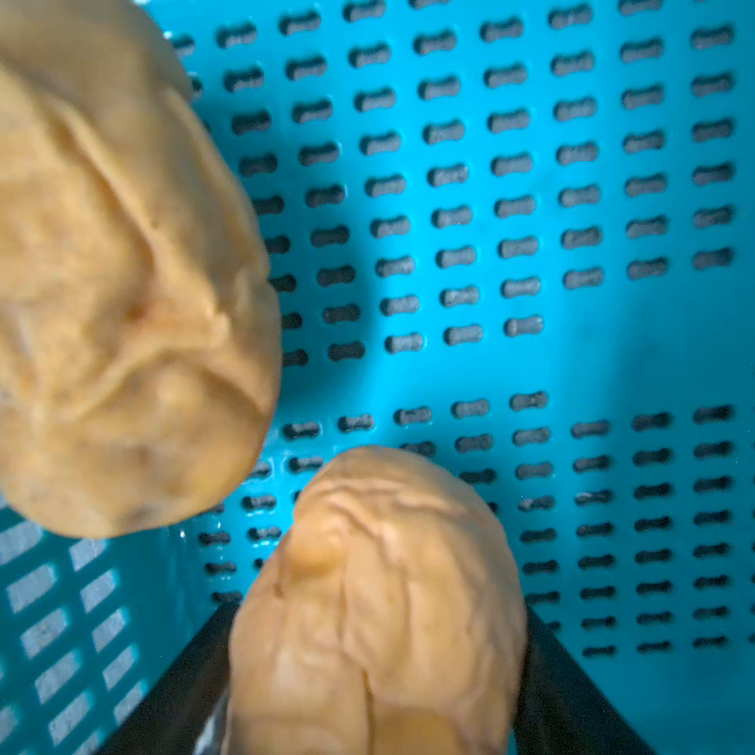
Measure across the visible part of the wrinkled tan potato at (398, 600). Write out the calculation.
Real span ~ 4.9 cm
Edge pixels: (245, 600), (523, 600)
Span in pixels = 523 - 245 = 278 px
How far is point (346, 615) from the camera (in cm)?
6.6
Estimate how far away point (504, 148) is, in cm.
10.4
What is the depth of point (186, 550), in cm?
13.4
